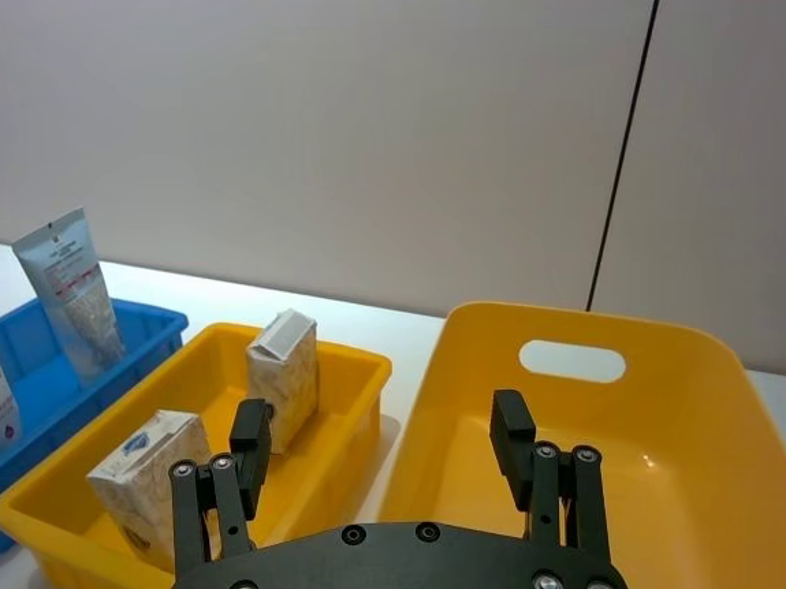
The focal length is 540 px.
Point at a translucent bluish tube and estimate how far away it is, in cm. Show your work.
Pixel: (74, 290)
Opposite edges: (47, 314), (106, 284)
Span in the image = √((106 - 47)² + (314 - 284)²) = 66 px
True span ≈ 5.4 cm
Distance from the camera = focal length × true span / span in the image = 540 × 5.4 / 66 = 44.2 cm
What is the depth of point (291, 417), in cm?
42.9
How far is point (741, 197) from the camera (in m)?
0.481
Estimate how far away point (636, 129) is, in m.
0.480
